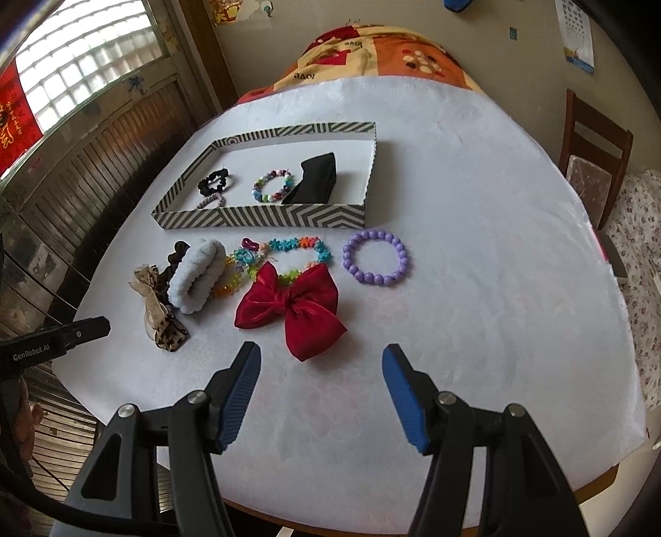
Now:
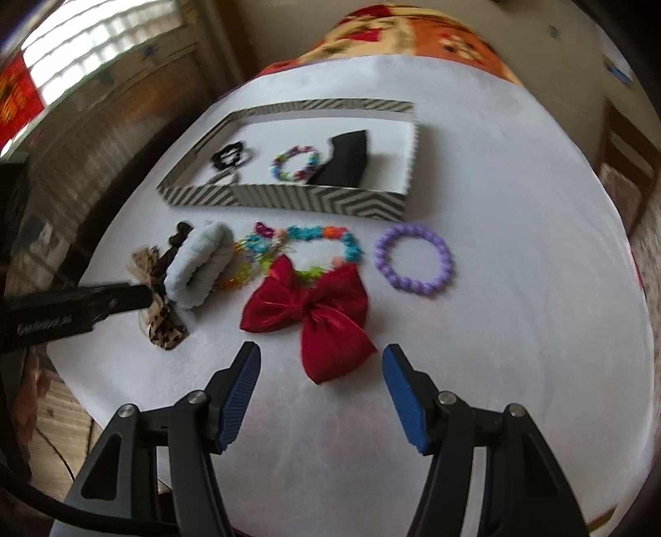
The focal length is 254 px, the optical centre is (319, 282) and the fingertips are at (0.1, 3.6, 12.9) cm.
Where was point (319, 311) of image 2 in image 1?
[298, 304]
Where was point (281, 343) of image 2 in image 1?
[269, 334]
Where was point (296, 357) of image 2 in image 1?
[282, 343]
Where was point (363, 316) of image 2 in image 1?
[335, 305]
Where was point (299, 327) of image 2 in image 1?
[283, 319]
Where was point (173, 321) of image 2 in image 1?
[176, 325]
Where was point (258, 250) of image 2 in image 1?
[246, 261]
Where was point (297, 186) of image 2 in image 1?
[275, 206]
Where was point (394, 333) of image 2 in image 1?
[362, 318]
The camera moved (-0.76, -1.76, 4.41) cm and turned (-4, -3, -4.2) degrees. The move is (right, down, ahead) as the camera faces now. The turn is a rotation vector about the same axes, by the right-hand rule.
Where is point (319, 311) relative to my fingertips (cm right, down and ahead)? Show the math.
In image 1: (298, 304)
Lens distortion: small
Corrected for the turn = (298, 304) rotated by (4, 3, 4.2) degrees = (310, 285)
Disparity in y = 285 - 311 = -26 px
Pixels from centre = 285 - 282 = 3 px
Depth = (focal length * move down - pixels from centre * move ahead) / disparity = (254 * (-1.76) - 3 * 4.41) / (-26) = (-447.04 - 13.23) / (-26) = -460.27 / (-26) = 17.7 cm
Right of the camera = (x - centre x) * depth / focal length = (319 - 319) * 17.7 / 254 = 0.0 cm
Down from the camera = (y - centre y) * depth / focal length = (311 - 282) * 17.7 / 254 = 2.0 cm
From the fingertips = (right, down, depth) - fingertips = (0.0, 2.0, 17.7) - (0.1, 3.6, 12.9) = (-0.1, -1.6, 4.8) cm
Between the fingers? no
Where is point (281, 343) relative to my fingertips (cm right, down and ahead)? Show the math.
In image 1: (269, 334)
Lens distortion: small
Corrected for the turn = (269, 334) rotated by (4, 3, 4.2) degrees = (280, 312)
Disparity in y = 312 - 343 = -31 px
Pixels from centre = 312 - 282 = 30 px
Depth = (focal length * move down - pixels from centre * move ahead) / disparity = (254 * (-1.76) - 30 * 4.41) / (-31) = (-447.04 - 132.3) / (-31) = -579.34 / (-31) = 18.7 cm
Right of the camera ≈ -2.9 cm
Down from the camera ≈ 4.7 cm
From the fingertips = (right, down, depth) - fingertips = (-2.9, 4.7, 18.7) - (0.1, 3.6, 12.9) = (-3.0, 1.1, 5.8) cm
Between the fingers? no
